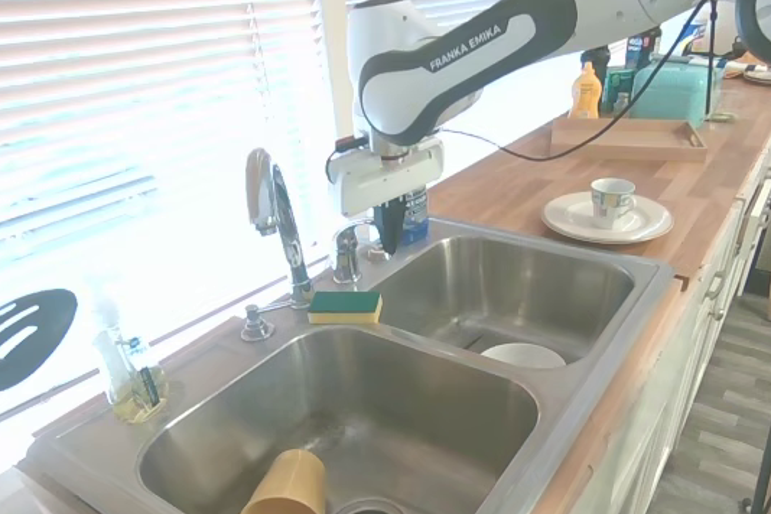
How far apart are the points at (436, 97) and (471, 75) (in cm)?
4.3
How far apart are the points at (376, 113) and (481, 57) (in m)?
0.13
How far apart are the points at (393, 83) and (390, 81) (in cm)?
0.4
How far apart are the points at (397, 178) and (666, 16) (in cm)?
40.3
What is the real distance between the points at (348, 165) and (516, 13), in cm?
30.0
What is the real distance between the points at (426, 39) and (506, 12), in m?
0.16
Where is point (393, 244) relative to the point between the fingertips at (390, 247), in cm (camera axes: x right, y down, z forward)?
0.6, -0.2, -1.6
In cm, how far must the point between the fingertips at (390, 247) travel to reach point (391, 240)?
2.4
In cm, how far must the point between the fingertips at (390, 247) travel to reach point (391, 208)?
7.4
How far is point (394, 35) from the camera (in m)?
0.68
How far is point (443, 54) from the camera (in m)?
0.57
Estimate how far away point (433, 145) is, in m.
0.84
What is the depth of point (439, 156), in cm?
85.7
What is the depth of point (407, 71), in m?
0.59
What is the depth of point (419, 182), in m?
0.85
